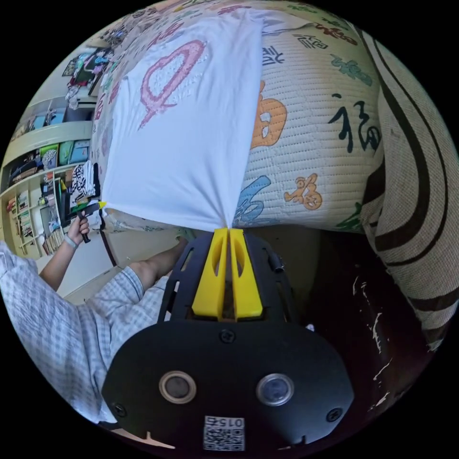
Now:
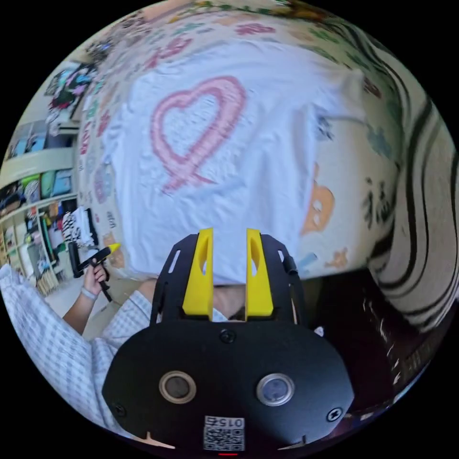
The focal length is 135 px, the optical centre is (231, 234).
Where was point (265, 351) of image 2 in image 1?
on the gripper
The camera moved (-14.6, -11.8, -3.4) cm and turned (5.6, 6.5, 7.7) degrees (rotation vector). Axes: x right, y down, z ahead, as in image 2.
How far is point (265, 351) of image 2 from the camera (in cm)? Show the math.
In image 1: it moves with the camera, so can't triangulate
Depth by eye ≈ 3.9 cm
